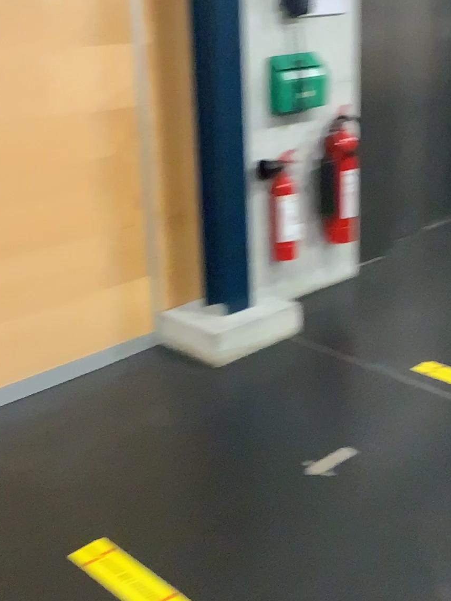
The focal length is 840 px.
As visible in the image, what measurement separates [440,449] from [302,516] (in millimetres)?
597

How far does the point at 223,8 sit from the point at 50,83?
836 millimetres

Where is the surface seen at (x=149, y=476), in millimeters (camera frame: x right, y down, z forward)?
(-243, 561, 2753)

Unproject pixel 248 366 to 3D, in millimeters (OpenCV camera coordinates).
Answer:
(93, 271, 3520)

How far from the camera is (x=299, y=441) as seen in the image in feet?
9.57

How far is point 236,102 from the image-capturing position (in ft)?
11.8

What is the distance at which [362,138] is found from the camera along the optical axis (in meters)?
4.17

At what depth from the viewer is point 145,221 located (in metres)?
3.54

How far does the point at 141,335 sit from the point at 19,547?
4.61ft

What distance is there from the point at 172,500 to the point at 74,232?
4.01 feet

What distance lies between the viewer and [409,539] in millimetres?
2404

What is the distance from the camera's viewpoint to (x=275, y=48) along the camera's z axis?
147 inches

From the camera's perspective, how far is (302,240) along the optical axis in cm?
417

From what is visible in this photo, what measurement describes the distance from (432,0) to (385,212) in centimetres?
115

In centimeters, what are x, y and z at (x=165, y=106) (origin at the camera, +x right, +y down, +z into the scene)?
(-25, -79, 338)

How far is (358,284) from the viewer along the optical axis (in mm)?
4287

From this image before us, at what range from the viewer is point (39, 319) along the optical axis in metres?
3.34
